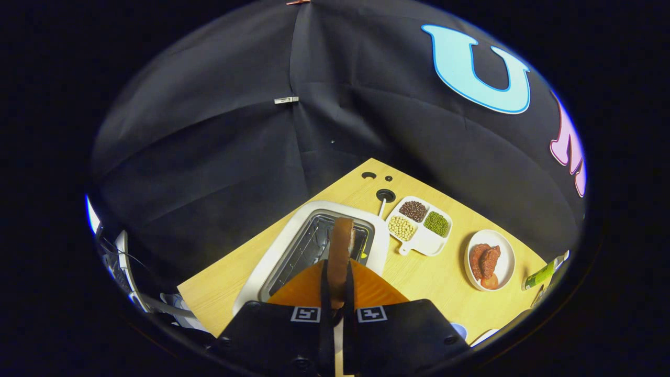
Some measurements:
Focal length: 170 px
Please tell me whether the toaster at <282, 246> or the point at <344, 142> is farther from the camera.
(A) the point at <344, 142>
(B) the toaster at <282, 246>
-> A
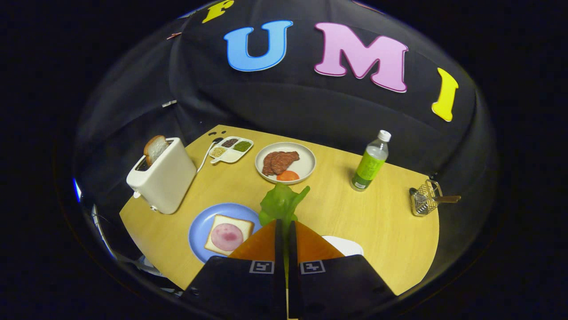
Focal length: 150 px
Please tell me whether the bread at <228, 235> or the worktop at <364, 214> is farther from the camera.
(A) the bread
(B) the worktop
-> B
